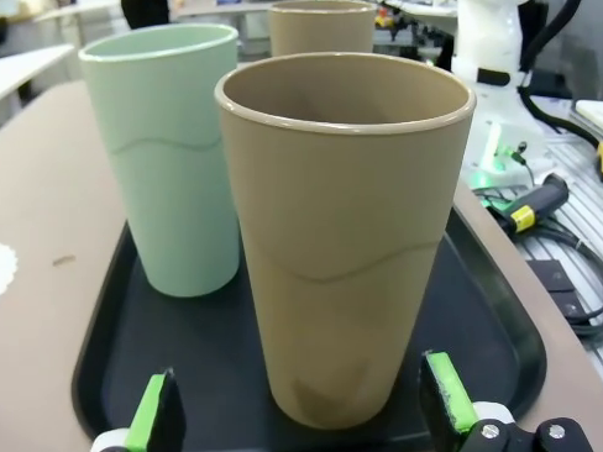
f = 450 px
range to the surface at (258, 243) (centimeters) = 14.8
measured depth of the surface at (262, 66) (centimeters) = 16.6
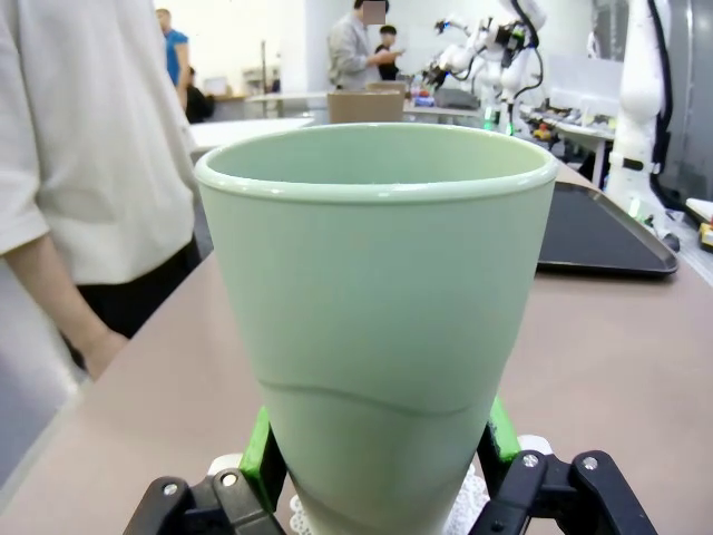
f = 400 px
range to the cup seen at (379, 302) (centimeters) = 6.3
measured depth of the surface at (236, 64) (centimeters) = 407.2
